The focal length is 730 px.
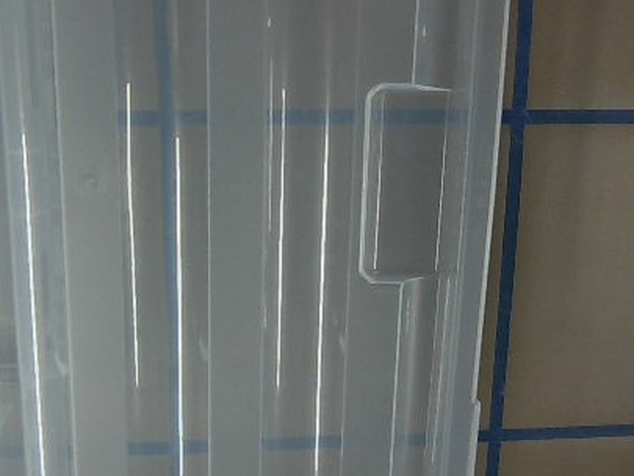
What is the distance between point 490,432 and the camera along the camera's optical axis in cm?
55.3

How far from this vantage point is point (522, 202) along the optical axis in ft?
1.688

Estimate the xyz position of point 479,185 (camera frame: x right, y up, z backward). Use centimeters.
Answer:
(7.2, 2.3, -32.3)

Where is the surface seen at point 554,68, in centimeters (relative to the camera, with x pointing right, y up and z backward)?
(16.1, 11.5, -49.5)

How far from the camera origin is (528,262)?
0.524 meters

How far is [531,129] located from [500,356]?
16.6 cm

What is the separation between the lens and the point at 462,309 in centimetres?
33.9

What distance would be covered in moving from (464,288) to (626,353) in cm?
27.6

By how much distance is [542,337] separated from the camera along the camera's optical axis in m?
0.539

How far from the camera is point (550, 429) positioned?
556 mm

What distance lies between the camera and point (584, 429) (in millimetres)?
559

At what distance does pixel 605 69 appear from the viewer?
1.637 feet

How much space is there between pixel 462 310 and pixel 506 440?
0.849 feet

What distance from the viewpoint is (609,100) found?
0.504 m

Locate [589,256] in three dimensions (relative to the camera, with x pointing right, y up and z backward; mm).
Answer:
(196, -13, -528)

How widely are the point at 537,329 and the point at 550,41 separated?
20.4 cm
